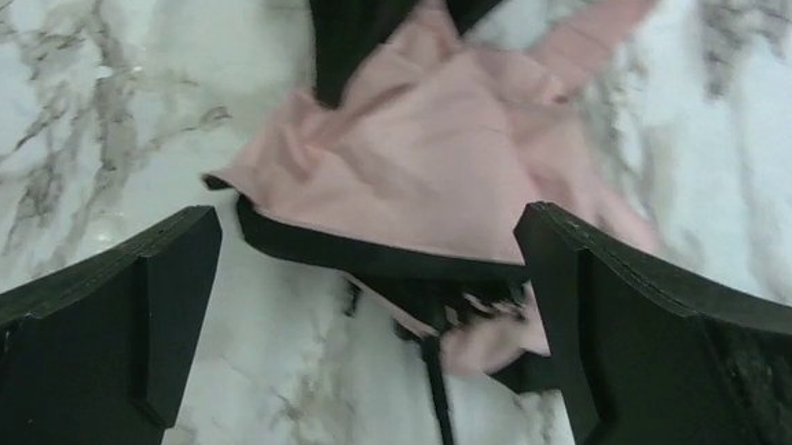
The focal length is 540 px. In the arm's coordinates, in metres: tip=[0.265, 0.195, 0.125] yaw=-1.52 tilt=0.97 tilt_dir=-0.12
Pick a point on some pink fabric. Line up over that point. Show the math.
Pink fabric: at (450, 133)
Where the gripper would land: (350, 213)
Offset right in the image ≈ 0.037 m
Offset up in the image ≈ 0.028 m
Image right, in the arm's axes = (cos(yaw), sin(yaw)) = (cos(-1.52), sin(-1.52)) = (0.051, -0.999)
Image up, in the arm's axes = (-sin(yaw), cos(yaw)) = (0.999, 0.051)
Move = offset right * image right + offset up * image up = 0.037 * (0.051, -0.999) + 0.028 * (0.999, 0.051) = (0.030, -0.036) m
Goal = tip + move = (0.265, 0.195) + (0.030, -0.036) = (0.295, 0.159) m
Length of the move = sqrt(0.030^2 + (-0.036)^2) = 0.047 m
Already lined up (within 0.02 m)? 0.047 >= 0.02, so no
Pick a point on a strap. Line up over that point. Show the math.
Strap: at (575, 51)
Where the gripper would land: (350, 213)
Offset right in the image ≈ 0.129 m
Offset up in the image ≈ 0.079 m
Image right, in the arm's axes = (cos(yaw), sin(yaw)) = (cos(-1.52), sin(-1.52)) = (0.051, -0.999)
Image up, in the arm's axes = (-sin(yaw), cos(yaw)) = (0.999, 0.051)
Move = offset right * image right + offset up * image up = 0.129 * (0.051, -0.999) + 0.079 * (0.999, 0.051) = (0.086, -0.125) m
Goal = tip + move = (0.265, 0.195) + (0.086, -0.125) = (0.351, 0.070) m
Length of the move = sqrt(0.086^2 + (-0.125)^2) = 0.152 m
Already lined up (within 0.02 m)? 0.152 >= 0.02, so no
